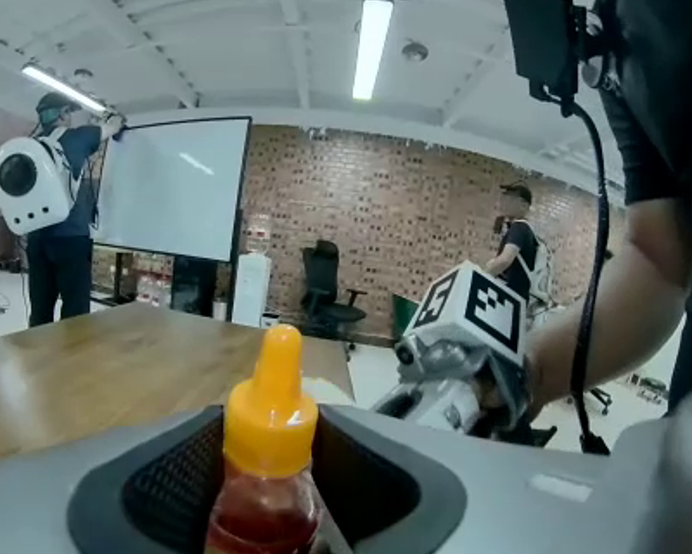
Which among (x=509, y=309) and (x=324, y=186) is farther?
(x=324, y=186)

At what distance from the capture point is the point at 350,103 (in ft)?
10.346

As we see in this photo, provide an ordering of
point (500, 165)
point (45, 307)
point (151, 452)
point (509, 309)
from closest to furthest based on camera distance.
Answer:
1. point (151, 452)
2. point (509, 309)
3. point (45, 307)
4. point (500, 165)

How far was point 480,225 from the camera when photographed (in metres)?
3.476

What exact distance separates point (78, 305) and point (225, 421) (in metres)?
1.443

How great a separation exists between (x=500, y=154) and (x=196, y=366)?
441.5 centimetres

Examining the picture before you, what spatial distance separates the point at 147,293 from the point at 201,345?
313.0 cm

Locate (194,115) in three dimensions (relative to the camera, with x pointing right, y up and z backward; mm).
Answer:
(-2040, 2410, -3002)

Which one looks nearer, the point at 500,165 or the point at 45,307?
the point at 45,307

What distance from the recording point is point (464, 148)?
3.442 meters

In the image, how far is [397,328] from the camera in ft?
10.730

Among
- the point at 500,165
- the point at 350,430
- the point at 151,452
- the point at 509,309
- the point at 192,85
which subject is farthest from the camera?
the point at 500,165

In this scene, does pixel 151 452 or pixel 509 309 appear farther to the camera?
pixel 509 309

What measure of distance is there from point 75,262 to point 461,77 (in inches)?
141.92

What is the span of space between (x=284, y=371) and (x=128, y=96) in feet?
15.430

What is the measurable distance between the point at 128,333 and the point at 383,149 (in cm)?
355.1

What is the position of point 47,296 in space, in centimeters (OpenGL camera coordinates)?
(-144.7, -9.4, -75.5)

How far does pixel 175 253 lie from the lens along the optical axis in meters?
1.425

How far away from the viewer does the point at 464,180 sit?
345.0 cm

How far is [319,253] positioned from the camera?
3.000 meters

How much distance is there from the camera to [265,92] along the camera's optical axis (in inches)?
116.93

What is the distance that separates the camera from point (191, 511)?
0.067 metres

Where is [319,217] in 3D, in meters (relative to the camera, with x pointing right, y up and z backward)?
(-0.321, 0.756, -3.273)
